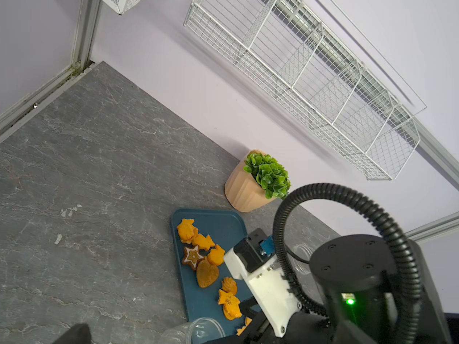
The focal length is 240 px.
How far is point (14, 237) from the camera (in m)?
0.375
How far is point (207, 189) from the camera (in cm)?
66.0
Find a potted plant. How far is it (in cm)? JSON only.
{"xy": [258, 182], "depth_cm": 57.2}
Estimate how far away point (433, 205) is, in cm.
79.1
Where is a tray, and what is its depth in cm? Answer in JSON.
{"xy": [221, 224], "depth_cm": 62.1}
